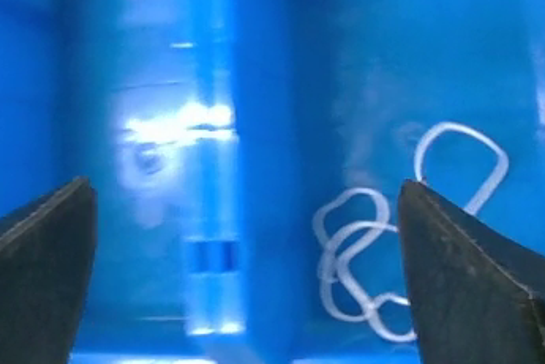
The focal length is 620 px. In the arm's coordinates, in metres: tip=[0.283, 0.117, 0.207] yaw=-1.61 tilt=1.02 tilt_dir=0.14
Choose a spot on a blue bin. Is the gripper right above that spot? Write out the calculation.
Blue bin: pixel (229, 24)
Spot straight below the gripper: (360, 190)
Gap right in the image ≈ -0.036 m
Gap up in the image ≈ 0.066 m
Image right, in the arm's axes = (cos(yaw), sin(yaw)) = (cos(-1.61), sin(-1.61)) = (-0.039, -0.999)
Image up, in the arm's axes = (-sin(yaw), cos(yaw)) = (0.999, -0.039)
Move = gap right × image right + gap up × image up = -0.036 × (-0.039, -0.999) + 0.066 × (0.999, -0.039) = (0.067, 0.033) m
Target = tip + move = (0.283, 0.117) + (0.067, 0.033) = (0.350, 0.150) m
Length of the move = √(0.067² + 0.033²) = 0.075 m
Lined up (within 0.02 m)? 0.075 ≥ 0.02, so no
